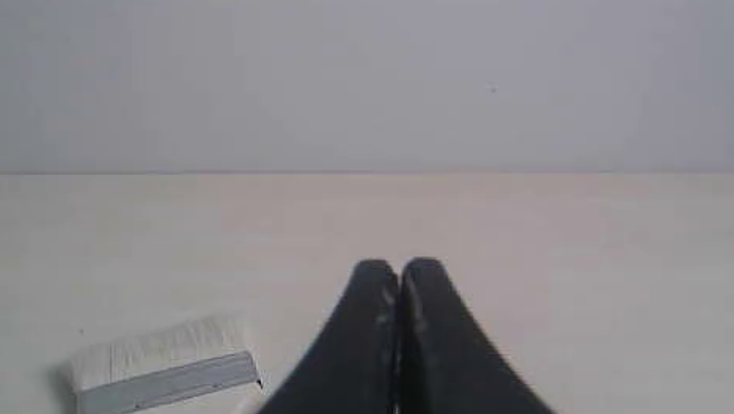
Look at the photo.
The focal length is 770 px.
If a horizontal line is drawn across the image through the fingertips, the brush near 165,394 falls below it.
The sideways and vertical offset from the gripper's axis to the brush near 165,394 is 124 millimetres left and 232 millimetres down.
